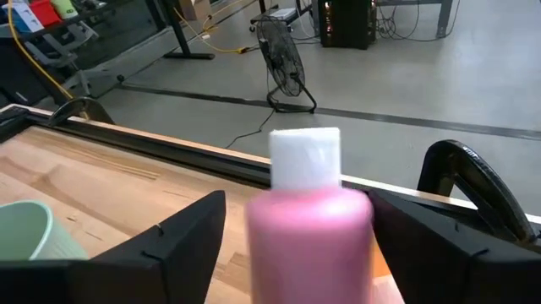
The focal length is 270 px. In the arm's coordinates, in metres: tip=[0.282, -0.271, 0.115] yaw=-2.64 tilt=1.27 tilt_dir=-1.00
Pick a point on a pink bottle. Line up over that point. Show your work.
Pink bottle: pixel (308, 220)
Where the gripper would land: (302, 197)
Offset right in the picture ≈ 0.003 m
Offset up in the picture ≈ -0.024 m
Picture right, in the arm's axes = (cos(yaw), sin(yaw)) = (cos(-2.64), sin(-2.64)) = (-0.877, -0.481)
Picture up, in the arm's axes = (-sin(yaw), cos(yaw)) = (0.481, -0.877)
Move = offset right * picture right + offset up * picture up = 0.003 * (-0.877, -0.481) + (-0.024) * (0.481, -0.877) = (-0.014, 0.020) m
Goal = tip + move = (0.282, -0.271) + (-0.014, 0.020) = (0.268, -0.251) m
Distance to move = sqrt((-0.014)^2 + 0.020^2) = 0.024 m
Lined up before moving (within 0.02 m)? 0.024 >= 0.02, so no
